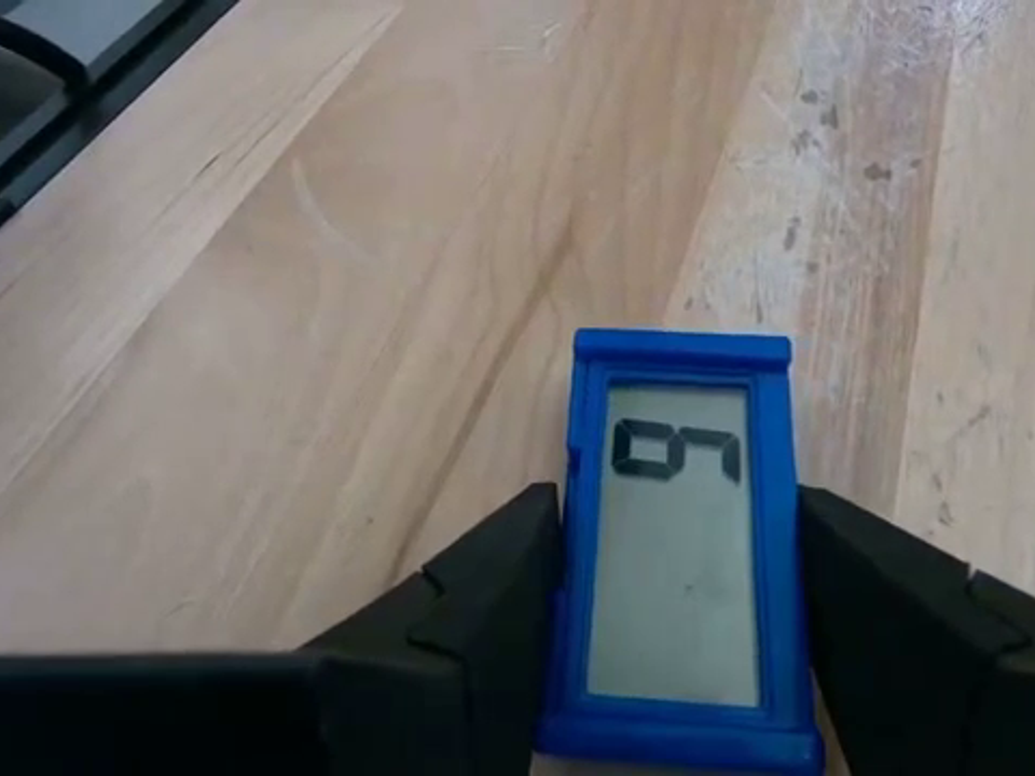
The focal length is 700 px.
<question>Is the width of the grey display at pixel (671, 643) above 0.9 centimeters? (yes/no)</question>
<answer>Yes</answer>
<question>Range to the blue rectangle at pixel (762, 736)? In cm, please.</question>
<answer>About 8.3 centimeters</answer>
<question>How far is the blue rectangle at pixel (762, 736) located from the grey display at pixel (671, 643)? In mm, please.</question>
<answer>About 15 millimeters</answer>
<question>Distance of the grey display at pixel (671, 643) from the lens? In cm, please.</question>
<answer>About 9.0 centimeters</answer>
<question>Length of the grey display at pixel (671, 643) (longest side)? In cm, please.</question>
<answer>About 4.4 centimeters</answer>
